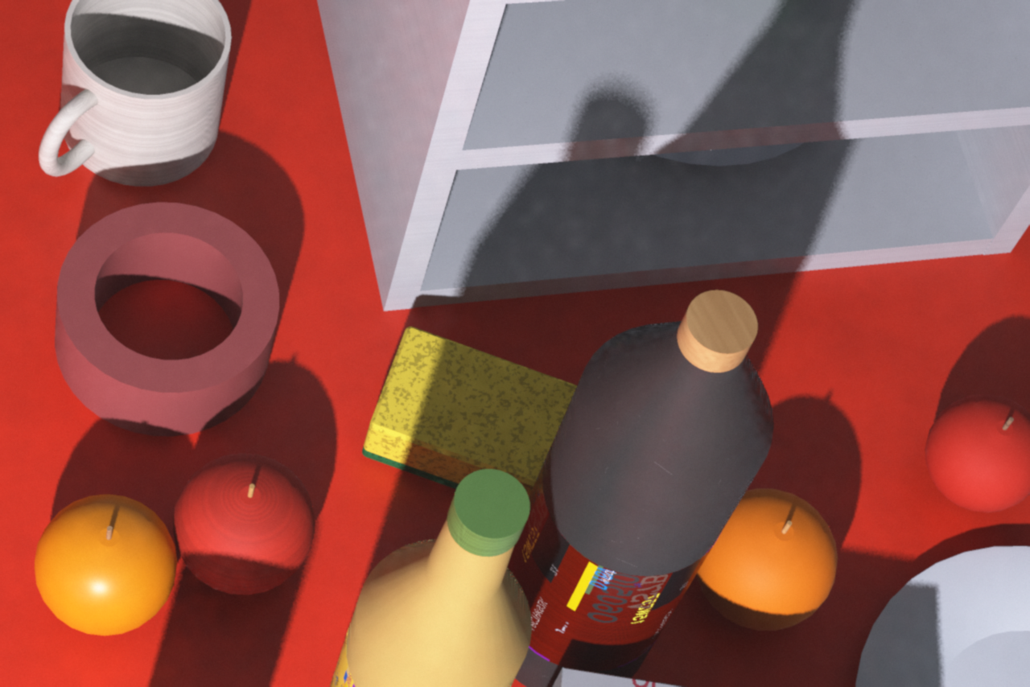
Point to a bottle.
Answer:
(640,487)

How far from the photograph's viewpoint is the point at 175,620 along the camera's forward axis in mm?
1236

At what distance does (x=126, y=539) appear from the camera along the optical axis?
1.18 m

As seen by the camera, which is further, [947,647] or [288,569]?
[947,647]

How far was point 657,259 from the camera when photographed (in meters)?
1.38

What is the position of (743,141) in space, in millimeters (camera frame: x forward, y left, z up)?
(1269, -117, 104)

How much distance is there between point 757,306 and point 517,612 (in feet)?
1.32

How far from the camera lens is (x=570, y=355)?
1.35 metres

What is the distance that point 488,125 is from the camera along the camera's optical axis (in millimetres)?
1230

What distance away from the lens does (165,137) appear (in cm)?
131.9

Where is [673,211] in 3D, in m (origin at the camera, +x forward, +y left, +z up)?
(1.393, -0.090, 0.074)

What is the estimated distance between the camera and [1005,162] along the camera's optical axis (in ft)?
4.60

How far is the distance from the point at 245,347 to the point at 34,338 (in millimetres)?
120

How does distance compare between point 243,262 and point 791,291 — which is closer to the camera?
point 243,262

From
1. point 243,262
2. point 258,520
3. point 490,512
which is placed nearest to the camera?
point 490,512

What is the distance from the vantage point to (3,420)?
1272 millimetres

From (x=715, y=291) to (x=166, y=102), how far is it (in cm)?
39.5

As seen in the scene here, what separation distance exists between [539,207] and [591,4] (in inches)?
5.59
